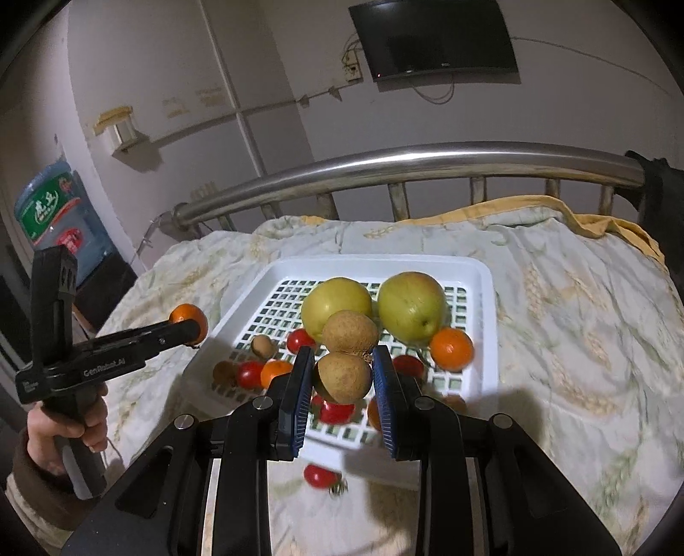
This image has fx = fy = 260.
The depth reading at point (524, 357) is 19.7 cm.
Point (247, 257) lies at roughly 47.8 cm from the camera.
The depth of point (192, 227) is 64.4 cm.
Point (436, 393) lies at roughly 20.3 cm from the camera.
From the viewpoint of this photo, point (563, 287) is 23.5 cm away.
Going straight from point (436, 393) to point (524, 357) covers 9.5 cm.
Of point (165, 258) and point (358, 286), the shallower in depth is point (358, 286).
